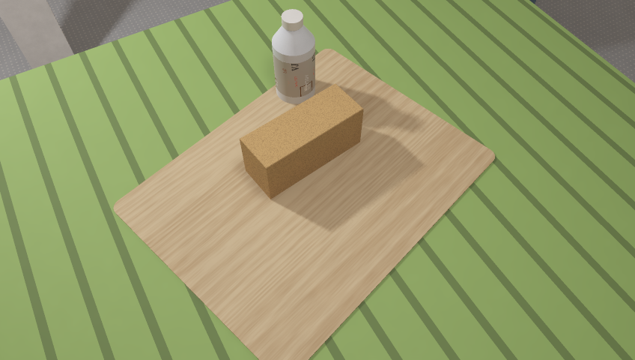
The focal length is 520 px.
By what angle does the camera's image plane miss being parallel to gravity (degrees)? 56 degrees
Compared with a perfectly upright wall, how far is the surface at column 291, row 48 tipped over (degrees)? 33 degrees
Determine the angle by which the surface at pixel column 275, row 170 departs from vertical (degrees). 0 degrees
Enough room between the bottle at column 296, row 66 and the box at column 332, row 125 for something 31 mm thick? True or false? True
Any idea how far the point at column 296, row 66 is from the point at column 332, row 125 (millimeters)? 119 mm
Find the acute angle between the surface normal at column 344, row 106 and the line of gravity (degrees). 0 degrees
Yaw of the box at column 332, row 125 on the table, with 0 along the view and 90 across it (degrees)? 52 degrees
